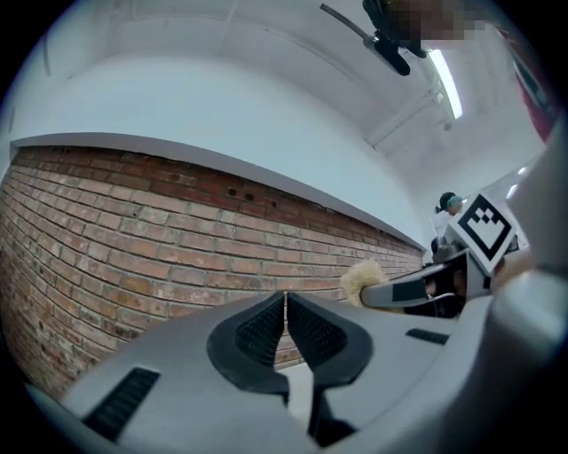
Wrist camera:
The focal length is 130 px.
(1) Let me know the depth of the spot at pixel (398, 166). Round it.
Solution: Somewhere near 225 cm.
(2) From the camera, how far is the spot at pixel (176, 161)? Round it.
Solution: Somewhere near 46 cm.
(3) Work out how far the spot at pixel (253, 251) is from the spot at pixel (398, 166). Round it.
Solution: Approximately 342 cm.
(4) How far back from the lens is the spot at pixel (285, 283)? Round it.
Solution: Somewhere near 53 cm.
